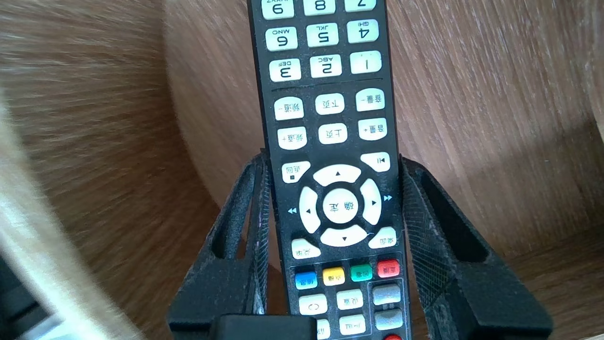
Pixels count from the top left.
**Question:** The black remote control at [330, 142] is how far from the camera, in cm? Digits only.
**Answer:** 10.7

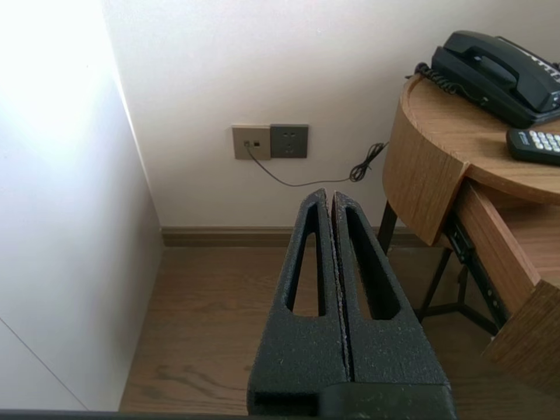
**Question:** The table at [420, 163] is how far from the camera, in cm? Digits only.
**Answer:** 51.1

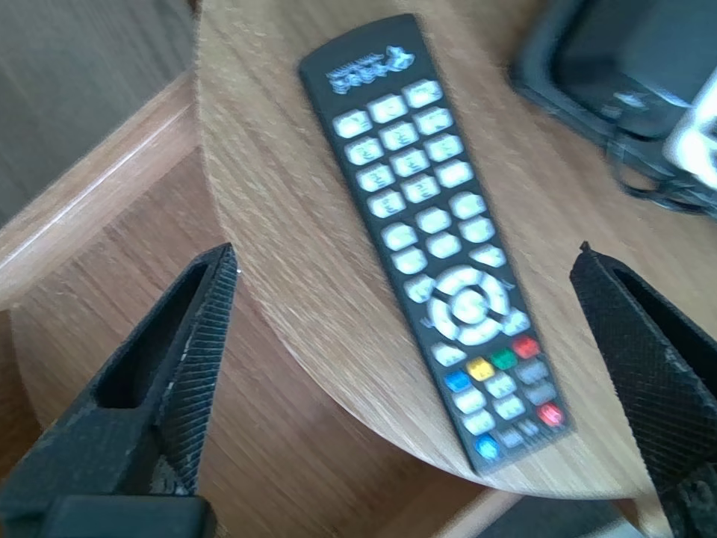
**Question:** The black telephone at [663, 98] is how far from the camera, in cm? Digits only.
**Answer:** 14.3

